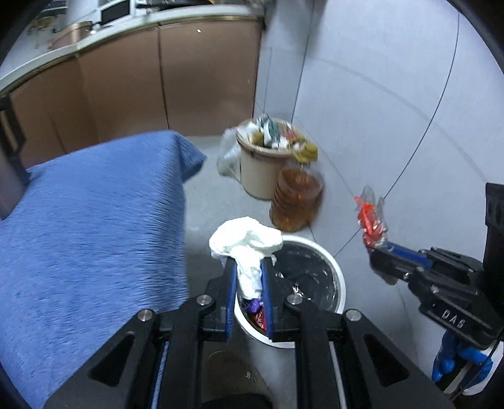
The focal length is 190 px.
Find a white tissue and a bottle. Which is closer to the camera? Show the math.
White tissue: at (242, 239), depth ≈ 11.9 cm
Bottle: at (300, 183), depth ≈ 62.1 cm
Compare the depths: 11.9 < 62.1
Closer: white tissue
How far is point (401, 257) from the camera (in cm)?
11.7
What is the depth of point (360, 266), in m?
0.46
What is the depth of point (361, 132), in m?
0.41
